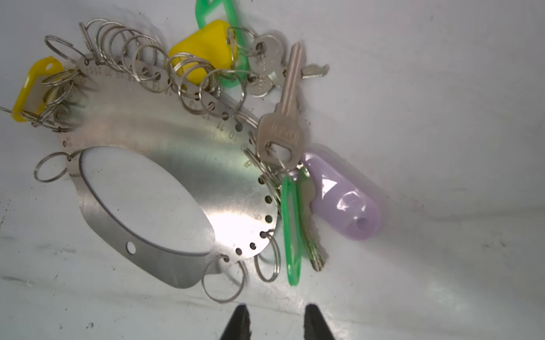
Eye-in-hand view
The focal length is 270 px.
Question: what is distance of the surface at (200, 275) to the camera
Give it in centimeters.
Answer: Looks like 16.1 cm.

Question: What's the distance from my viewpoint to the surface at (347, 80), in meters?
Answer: It's 0.119 m away.

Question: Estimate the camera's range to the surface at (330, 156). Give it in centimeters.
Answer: Estimated at 12.6 cm.

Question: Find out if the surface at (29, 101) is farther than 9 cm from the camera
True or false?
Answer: true

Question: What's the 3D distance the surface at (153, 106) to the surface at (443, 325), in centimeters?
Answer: I get 18.3 cm.

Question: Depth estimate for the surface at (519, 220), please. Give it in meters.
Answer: That's 0.103 m.

